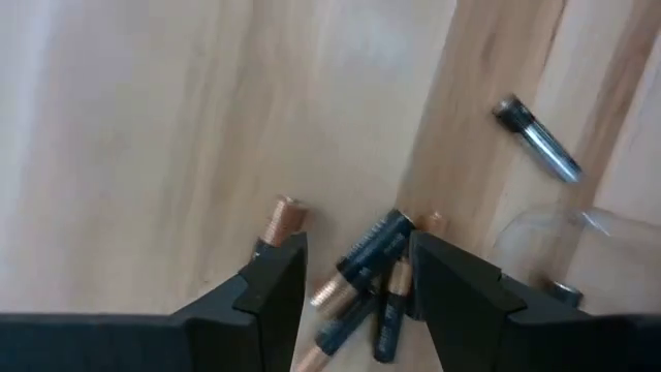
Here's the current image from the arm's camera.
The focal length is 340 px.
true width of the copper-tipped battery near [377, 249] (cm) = 1.3
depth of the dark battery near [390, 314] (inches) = 5.2
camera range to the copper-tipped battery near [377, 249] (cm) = 12.5
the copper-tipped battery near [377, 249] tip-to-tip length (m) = 0.050
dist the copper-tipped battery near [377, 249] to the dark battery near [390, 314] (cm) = 2.8
